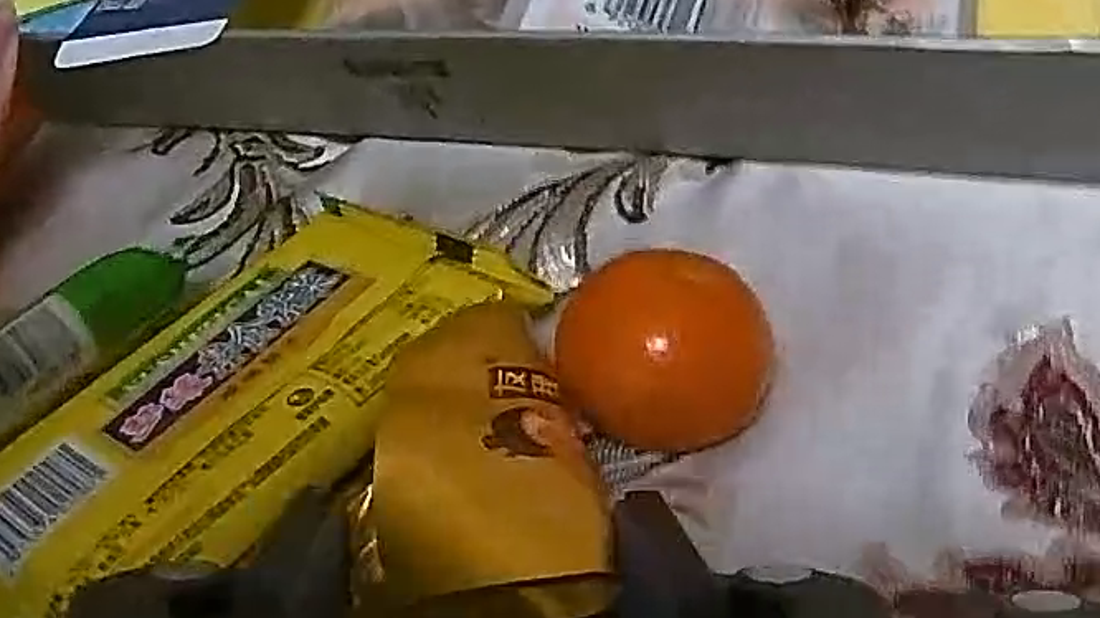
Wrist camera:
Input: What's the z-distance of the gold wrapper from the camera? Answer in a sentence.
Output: The depth is 15.5 cm.
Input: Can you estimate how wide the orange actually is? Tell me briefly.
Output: Just about 3.4 cm.
